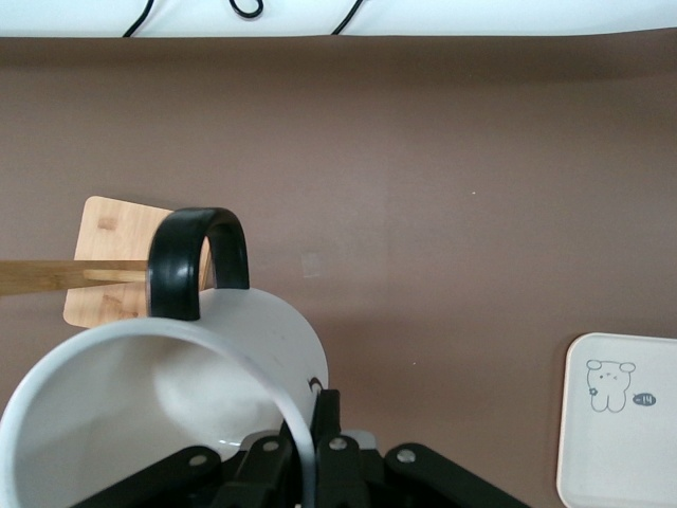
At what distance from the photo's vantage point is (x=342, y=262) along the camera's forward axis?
50.2cm

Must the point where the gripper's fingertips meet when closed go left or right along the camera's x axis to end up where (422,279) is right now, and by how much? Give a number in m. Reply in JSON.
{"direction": "right", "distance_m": 0.109}

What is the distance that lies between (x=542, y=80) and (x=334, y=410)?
51.5 cm

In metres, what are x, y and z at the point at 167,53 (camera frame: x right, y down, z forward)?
(-0.216, -0.255, 0.505)

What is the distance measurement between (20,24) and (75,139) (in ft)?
0.497

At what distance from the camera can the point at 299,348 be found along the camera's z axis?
0.159 m

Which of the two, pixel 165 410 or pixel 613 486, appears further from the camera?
pixel 613 486

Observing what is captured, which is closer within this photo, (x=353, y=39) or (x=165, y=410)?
(x=165, y=410)

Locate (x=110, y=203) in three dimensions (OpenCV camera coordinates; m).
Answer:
(-0.282, -0.067, 0.497)

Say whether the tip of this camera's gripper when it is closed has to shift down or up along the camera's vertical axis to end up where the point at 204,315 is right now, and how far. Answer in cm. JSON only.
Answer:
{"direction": "up", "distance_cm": 4.3}

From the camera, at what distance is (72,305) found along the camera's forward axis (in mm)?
498

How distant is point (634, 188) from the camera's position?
50.0cm

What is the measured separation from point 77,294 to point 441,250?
1.473 feet

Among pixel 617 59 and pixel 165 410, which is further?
pixel 617 59

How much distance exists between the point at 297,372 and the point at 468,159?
0.430 m

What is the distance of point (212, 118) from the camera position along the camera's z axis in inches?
19.86

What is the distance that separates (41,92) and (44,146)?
0.221 ft

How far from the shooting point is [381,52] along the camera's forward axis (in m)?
0.504

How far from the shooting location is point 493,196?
501mm

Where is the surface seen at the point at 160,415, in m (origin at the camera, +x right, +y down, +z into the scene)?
(-0.081, 0.070, 0.181)

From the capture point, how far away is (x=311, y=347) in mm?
176

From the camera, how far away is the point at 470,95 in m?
0.503

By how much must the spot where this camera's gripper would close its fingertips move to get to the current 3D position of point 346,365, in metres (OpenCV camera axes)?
(0.016, 0.068, 0.336)

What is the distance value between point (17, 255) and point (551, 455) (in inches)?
27.71

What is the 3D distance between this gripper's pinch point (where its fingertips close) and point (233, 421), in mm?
59
